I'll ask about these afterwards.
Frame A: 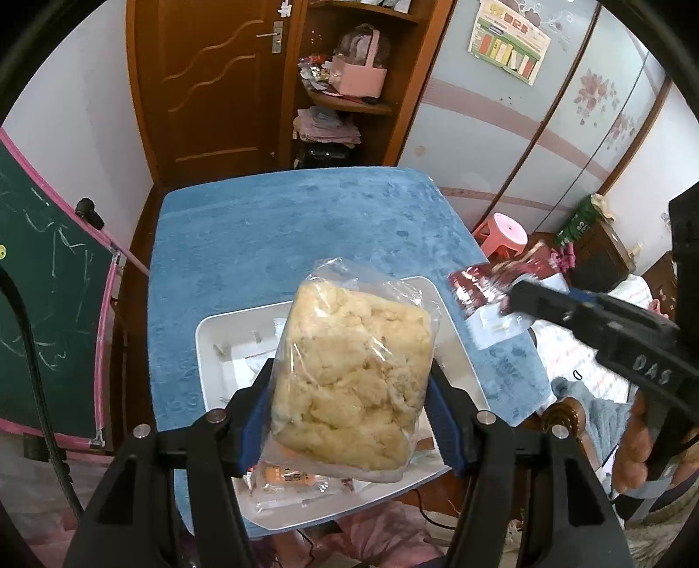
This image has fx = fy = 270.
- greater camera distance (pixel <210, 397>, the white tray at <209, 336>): the white tray at <209, 336>
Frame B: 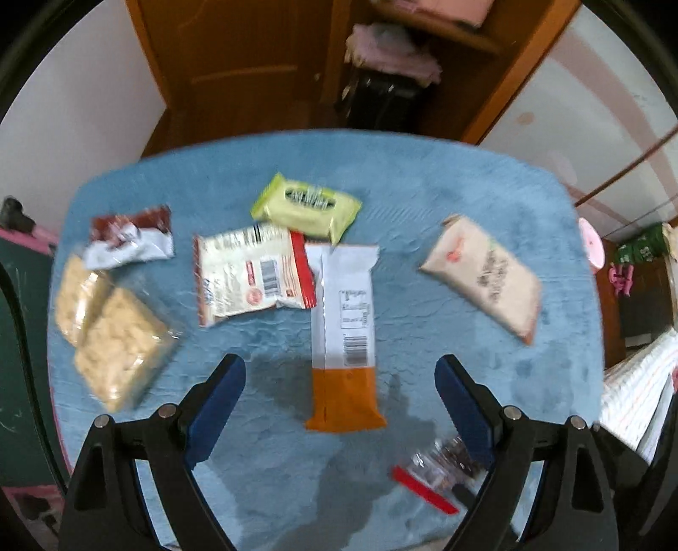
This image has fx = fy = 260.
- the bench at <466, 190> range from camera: 219mm
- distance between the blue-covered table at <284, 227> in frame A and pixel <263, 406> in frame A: 438mm
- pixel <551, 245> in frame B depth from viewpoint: 220mm
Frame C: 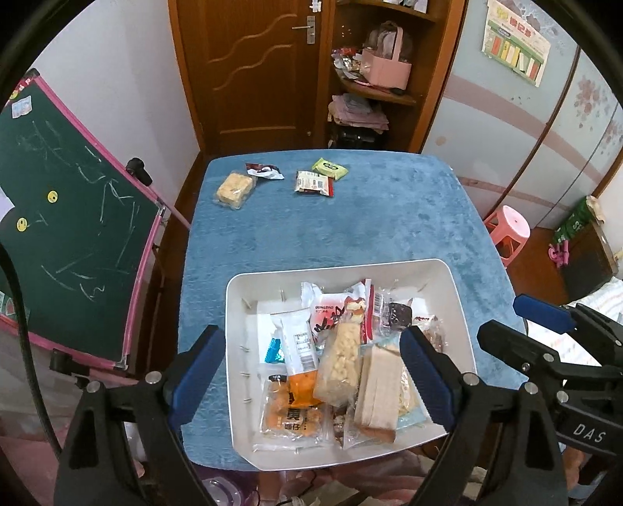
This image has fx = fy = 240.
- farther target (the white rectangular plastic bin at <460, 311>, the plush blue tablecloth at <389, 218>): the plush blue tablecloth
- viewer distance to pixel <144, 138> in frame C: 841mm
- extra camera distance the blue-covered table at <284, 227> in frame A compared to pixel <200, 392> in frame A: 168mm
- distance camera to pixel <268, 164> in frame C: 510mm
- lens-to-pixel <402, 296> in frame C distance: 381mm
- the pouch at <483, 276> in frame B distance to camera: 185mm
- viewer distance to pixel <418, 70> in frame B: 582mm
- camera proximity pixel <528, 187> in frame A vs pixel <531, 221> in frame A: pixel <528, 187> in frame A
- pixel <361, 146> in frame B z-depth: 217mm
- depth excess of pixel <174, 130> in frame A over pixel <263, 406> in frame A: 1003mm
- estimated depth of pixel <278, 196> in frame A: 523mm
